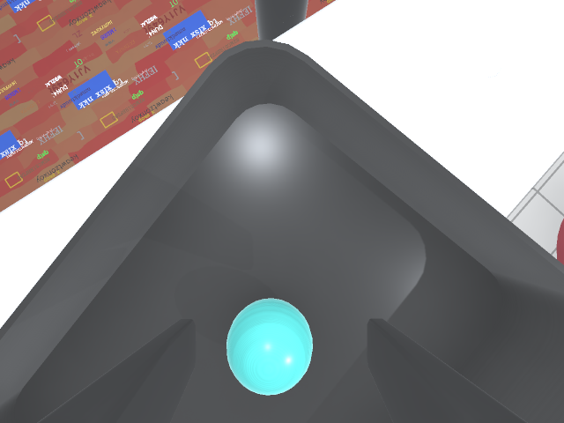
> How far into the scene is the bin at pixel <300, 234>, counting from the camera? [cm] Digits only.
14.2
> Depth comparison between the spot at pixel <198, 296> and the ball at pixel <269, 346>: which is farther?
spot at pixel <198, 296>
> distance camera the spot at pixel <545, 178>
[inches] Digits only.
5.8
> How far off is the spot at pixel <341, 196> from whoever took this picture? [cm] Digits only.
14.2
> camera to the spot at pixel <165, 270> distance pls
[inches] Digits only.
5.6
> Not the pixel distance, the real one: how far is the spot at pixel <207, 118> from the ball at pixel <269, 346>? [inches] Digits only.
3.8
